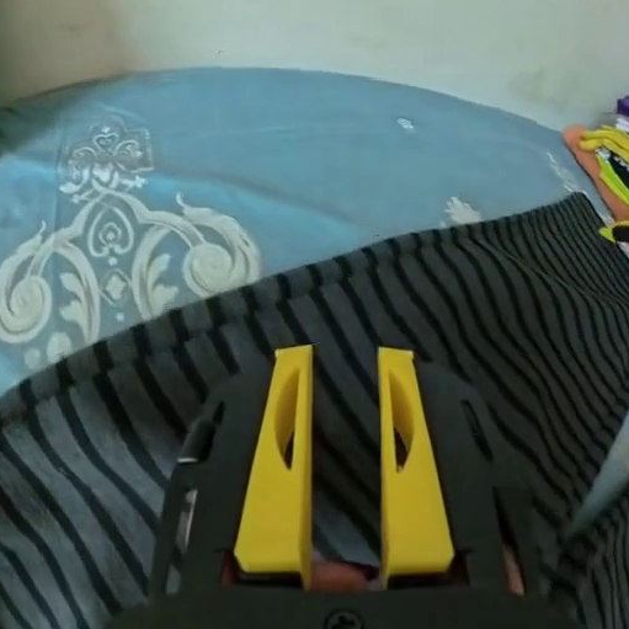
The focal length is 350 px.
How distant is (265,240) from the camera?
29.2cm

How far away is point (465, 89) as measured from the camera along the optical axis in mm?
544

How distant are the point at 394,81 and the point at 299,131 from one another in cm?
26.7

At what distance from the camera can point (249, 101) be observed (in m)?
0.38

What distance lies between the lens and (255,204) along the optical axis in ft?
1.01

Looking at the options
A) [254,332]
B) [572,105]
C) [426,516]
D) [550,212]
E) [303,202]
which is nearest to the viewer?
[426,516]

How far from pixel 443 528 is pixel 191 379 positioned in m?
0.18

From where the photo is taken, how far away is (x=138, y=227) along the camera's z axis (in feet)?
0.90

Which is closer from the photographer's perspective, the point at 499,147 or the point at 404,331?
the point at 404,331

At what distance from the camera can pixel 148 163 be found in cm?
30.8

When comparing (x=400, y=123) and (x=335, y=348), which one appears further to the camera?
(x=400, y=123)

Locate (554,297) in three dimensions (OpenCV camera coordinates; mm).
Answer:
(258, -27, 322)

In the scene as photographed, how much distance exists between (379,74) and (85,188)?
0.46 meters

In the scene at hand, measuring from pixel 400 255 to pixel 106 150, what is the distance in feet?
1.02

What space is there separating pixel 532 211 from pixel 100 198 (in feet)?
1.62

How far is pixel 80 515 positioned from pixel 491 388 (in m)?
0.31

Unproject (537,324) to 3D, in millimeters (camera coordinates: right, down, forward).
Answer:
(220, 4, 301)

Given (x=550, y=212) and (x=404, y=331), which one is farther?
(x=550, y=212)

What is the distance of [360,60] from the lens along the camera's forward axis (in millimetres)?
464

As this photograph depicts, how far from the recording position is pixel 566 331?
0.31 meters

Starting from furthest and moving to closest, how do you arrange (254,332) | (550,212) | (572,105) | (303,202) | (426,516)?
(572,105), (550,212), (303,202), (254,332), (426,516)

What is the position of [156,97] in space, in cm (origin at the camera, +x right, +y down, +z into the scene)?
(-19.2, -26.7, 36.0)

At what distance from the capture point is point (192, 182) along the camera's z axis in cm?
30.6
